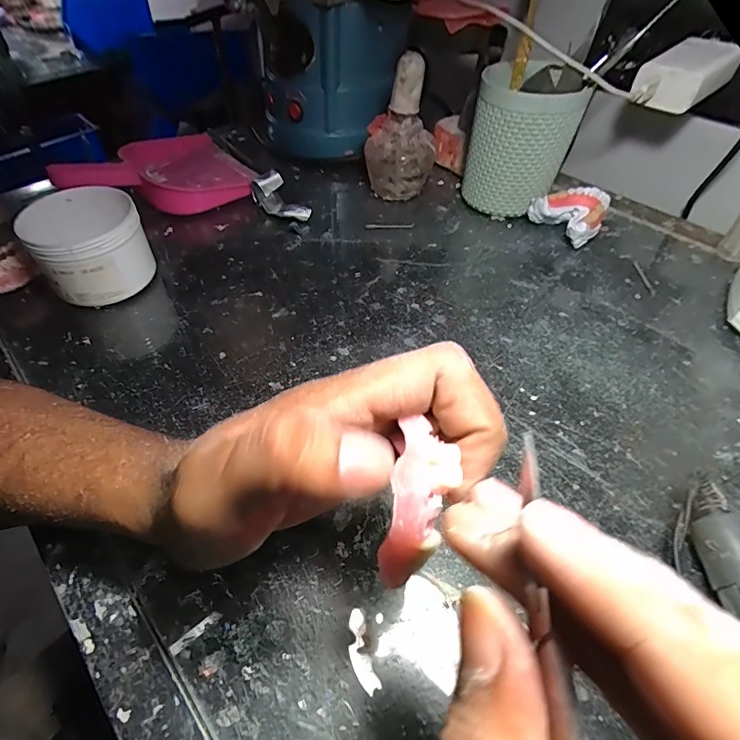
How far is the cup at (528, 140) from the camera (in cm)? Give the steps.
Edge pixels: (508, 61), (474, 209)
Physical size: about 14.9 cm
Apparent size = sqrt((508 - 474)^2 + (209 - 61)^2) = 152 px
Focal length: about 420 px
Depth = focal length * physical size / apparent size = 420 * 14.9 / 152 = 41.2 cm
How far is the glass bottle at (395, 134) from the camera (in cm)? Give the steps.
Edge pixels: (401, 55), (418, 195)
Physical size: about 14.4 cm
Apparent size = sqrt((418 - 401)^2 + (195 - 55)^2) = 141 px
Depth = focal length * physical size / apparent size = 420 * 14.4 / 141 = 42.9 cm
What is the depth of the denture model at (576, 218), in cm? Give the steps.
Edge pixels: (533, 200), (594, 237)
Physical size: about 7.0 cm
Apparent size = sqrt((594 - 533)^2 + (237 - 200)^2) = 71 px
Depth = focal length * physical size / apparent size = 420 * 7.0 / 71 = 41.4 cm
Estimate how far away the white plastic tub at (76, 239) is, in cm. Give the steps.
Edge pixels: (64, 189), (107, 306)
Physical size: about 11.0 cm
Apparent size = sqrt((107 - 64)^2 + (306 - 189)^2) = 125 px
Depth = focal length * physical size / apparent size = 420 * 11.0 / 125 = 37.0 cm
